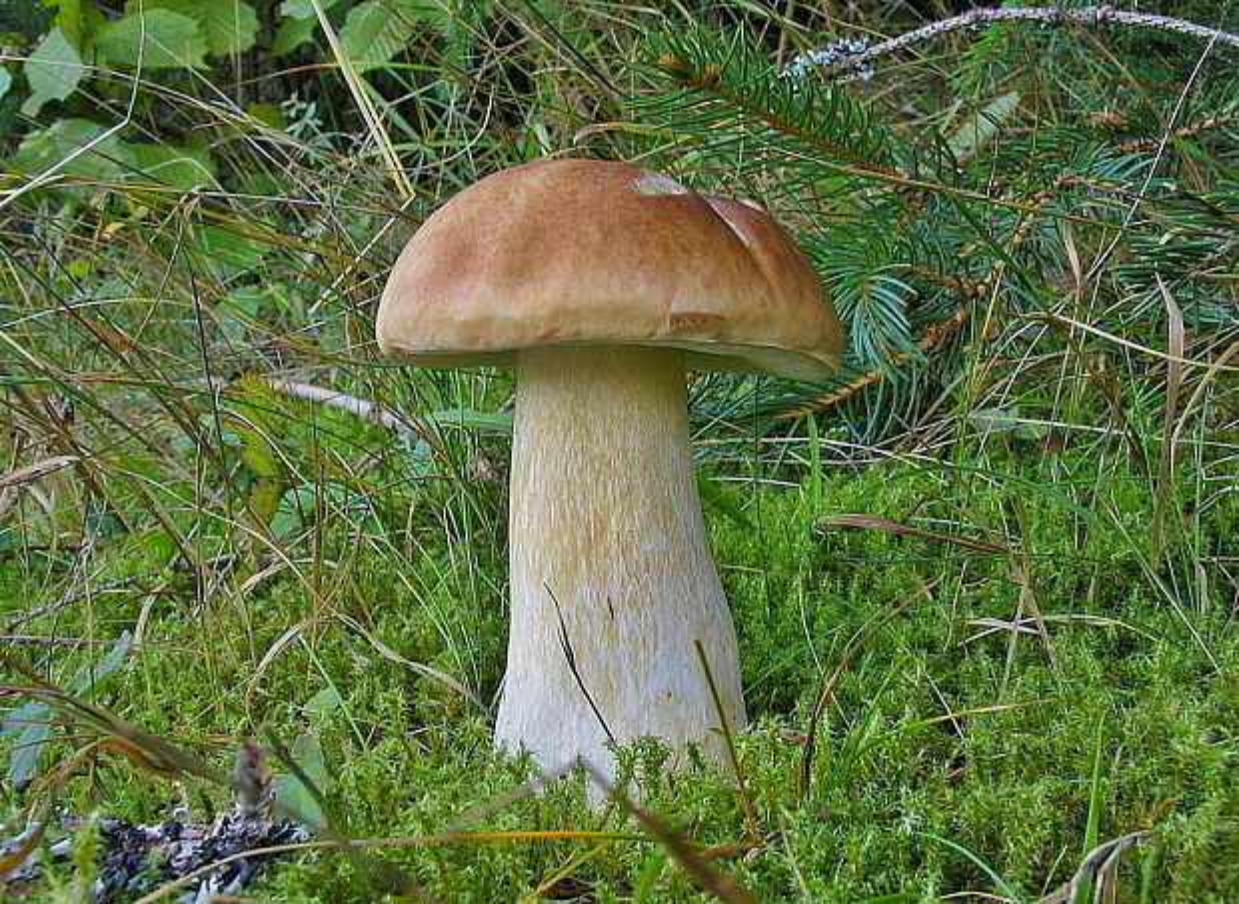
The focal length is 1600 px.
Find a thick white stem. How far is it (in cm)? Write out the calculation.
Pixel: (610, 563)
Endpoints: (594, 347), (610, 771)
Size in pixels = sqrt((610 - 594)^2 + (771 - 347)^2) = 424 px
Actual size: about 11.7 cm
Distance from the camera = focal length * actual size / size in pixels = 1600 * 11.7 / 424 = 44.2 cm
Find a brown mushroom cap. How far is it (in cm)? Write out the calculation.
Pixel: (606, 277)
Endpoints: (398, 261), (822, 289)
Size in pixels = sqrt((822 - 398)^2 + (289 - 261)^2) = 425 px
Actual size: about 10.4 cm
Distance from the camera = focal length * actual size / size in pixels = 1600 * 10.4 / 425 = 39.2 cm
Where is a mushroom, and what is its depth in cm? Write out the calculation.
Pixel: (606, 431)
Endpoints: (594, 161), (612, 773)
Size in pixels = sqrt((612 - 594)^2 + (773 - 161)^2) = 612 px
Actual size: about 16.6 cm
Distance from the camera = focal length * actual size / size in pixels = 1600 * 16.6 / 612 = 43.4 cm
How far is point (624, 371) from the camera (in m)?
0.435
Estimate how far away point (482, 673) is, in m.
0.487
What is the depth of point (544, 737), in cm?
43.4
